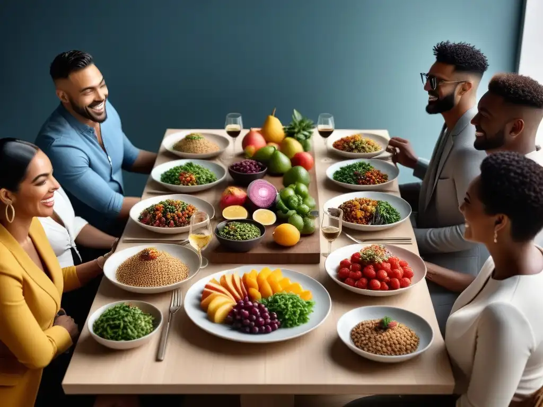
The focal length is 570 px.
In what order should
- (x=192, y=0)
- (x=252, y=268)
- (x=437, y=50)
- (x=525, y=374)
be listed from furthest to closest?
1. (x=192, y=0)
2. (x=437, y=50)
3. (x=252, y=268)
4. (x=525, y=374)

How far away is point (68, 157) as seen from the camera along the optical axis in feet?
9.18

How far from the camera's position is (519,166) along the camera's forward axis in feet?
5.02

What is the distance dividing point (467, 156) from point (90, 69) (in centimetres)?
185

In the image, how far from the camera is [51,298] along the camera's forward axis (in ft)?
6.39

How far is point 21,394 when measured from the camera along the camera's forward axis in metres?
1.89

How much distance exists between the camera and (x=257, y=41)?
13.1 feet

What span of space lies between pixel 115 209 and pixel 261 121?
1.67m

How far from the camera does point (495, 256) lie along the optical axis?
5.39ft

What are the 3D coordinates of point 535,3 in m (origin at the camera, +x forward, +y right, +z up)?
(3.76, 1.75, 1.32)

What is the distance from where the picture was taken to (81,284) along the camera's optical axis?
7.41 ft

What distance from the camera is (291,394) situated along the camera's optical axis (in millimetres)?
1862

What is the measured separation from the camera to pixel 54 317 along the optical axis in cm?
213

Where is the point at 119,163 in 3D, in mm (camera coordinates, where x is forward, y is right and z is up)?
(3289, -878, 231)

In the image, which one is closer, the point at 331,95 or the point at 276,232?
the point at 276,232

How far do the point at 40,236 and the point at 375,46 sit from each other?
2773 mm

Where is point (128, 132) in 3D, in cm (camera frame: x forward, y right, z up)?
(430, -109, 54)

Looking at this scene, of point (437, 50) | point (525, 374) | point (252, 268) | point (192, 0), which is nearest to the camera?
point (525, 374)

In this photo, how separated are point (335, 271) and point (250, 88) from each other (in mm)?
2388

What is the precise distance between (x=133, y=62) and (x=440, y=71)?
7.49ft

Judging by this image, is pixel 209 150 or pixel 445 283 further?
pixel 209 150

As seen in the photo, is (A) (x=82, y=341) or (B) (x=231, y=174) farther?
(B) (x=231, y=174)

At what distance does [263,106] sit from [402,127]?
1.06m
